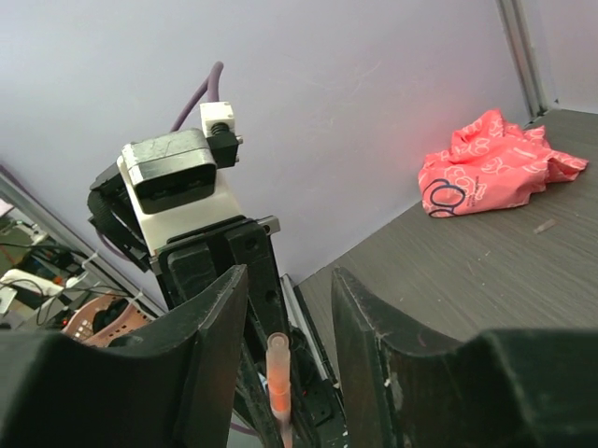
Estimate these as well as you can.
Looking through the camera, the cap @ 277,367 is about 16.4 cm away.
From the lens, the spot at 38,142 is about 67.3 cm away.
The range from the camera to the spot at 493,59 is 80.3 cm.
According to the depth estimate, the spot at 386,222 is 87.0 cm from the camera.
